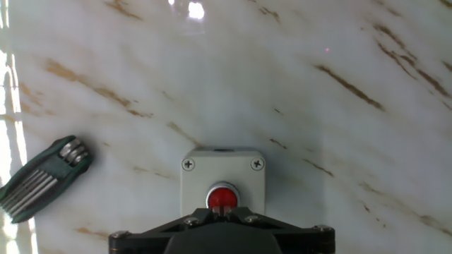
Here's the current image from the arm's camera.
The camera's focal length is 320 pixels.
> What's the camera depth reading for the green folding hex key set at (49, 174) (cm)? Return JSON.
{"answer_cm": 33.6}
